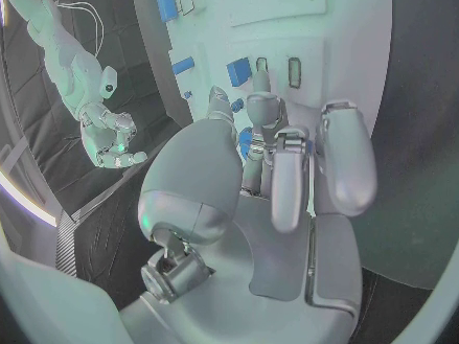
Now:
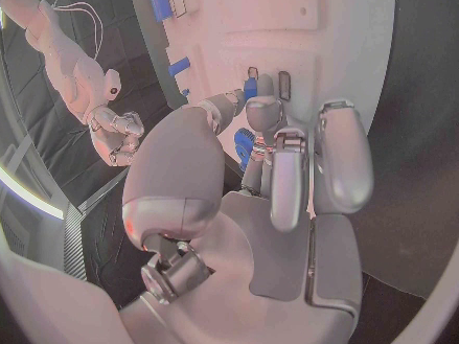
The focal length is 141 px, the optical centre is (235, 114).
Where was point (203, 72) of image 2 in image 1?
[207, 71]
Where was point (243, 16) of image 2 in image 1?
[252, 7]
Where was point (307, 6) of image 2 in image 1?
out of view
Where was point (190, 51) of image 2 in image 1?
[195, 50]
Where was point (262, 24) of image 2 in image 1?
[272, 13]
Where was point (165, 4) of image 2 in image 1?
[171, 5]
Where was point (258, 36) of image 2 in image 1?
[267, 26]
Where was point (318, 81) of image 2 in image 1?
[327, 65]
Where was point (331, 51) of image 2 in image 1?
[339, 34]
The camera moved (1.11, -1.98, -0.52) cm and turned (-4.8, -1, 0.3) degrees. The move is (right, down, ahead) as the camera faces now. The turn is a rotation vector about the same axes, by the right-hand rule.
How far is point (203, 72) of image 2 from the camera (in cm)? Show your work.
Match in image 1: (207, 71)
Lens distortion: too large to triangulate
Estimated depth ≈ 23.1 cm
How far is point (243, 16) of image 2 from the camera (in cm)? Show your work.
Match in image 1: (252, 7)
Lens distortion: too large to triangulate
Estimated depth ≈ 11.9 cm
